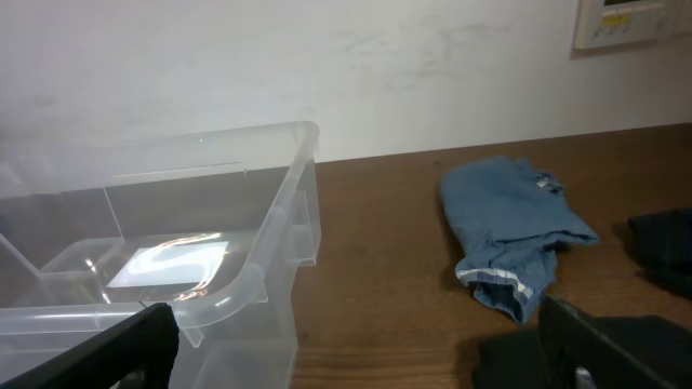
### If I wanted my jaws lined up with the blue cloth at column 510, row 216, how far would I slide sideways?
Roughly 0.175 meters to the right for the blue cloth at column 510, row 216.

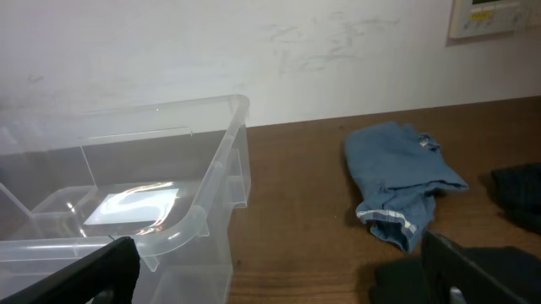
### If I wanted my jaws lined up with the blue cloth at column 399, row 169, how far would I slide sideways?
Roughly 0.175 meters to the right for the blue cloth at column 399, row 169.

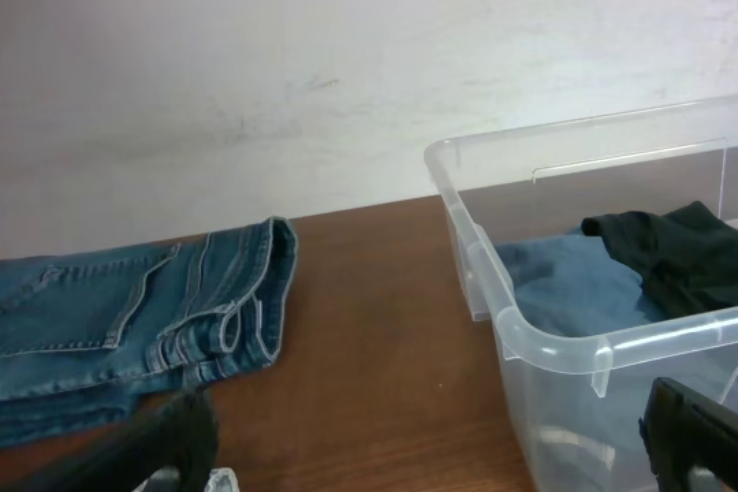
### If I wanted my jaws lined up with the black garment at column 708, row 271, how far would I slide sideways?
Roughly 0.203 meters to the right for the black garment at column 708, row 271.

